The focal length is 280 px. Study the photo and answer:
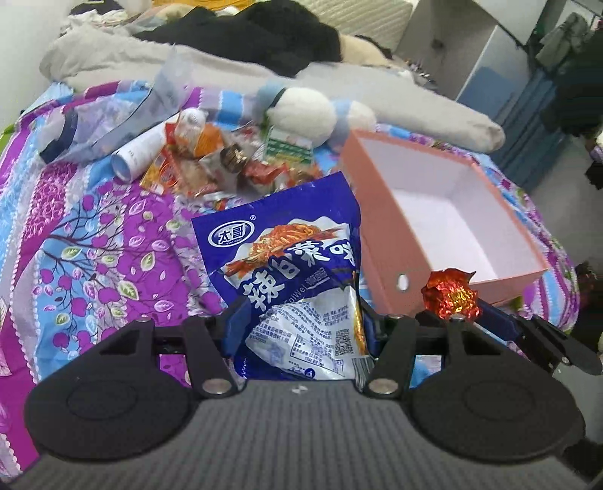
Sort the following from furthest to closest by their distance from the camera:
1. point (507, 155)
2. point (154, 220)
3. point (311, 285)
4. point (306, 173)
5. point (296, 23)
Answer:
point (507, 155) > point (296, 23) > point (306, 173) > point (154, 220) > point (311, 285)

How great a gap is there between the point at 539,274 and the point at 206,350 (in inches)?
21.18

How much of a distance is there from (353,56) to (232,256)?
1.26 metres

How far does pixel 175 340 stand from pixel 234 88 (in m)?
0.62

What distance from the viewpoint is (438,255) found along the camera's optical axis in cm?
48.2

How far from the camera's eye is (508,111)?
6.063 ft

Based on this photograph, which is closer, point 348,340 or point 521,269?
point 348,340

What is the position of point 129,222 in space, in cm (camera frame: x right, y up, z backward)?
(-22.9, 1.9, -32.5)

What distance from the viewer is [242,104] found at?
0.55 metres

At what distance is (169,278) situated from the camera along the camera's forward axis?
1.007 feet

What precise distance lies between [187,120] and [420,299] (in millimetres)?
437

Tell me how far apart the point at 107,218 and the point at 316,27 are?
2.883ft

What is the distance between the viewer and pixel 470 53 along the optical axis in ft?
4.91

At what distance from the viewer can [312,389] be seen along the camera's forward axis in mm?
60

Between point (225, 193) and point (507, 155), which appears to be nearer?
point (225, 193)

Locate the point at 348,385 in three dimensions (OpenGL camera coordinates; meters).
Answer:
(0.011, -0.036, -0.061)

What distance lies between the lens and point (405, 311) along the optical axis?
1.016ft

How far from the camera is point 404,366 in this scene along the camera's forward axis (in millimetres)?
68

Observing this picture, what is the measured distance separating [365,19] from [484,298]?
2.01 meters

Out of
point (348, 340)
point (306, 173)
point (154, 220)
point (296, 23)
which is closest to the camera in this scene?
point (348, 340)

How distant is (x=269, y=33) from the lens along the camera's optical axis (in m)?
0.70

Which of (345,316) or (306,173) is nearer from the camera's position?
(345,316)

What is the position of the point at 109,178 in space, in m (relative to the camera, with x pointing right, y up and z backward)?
(-0.308, 0.094, -0.370)
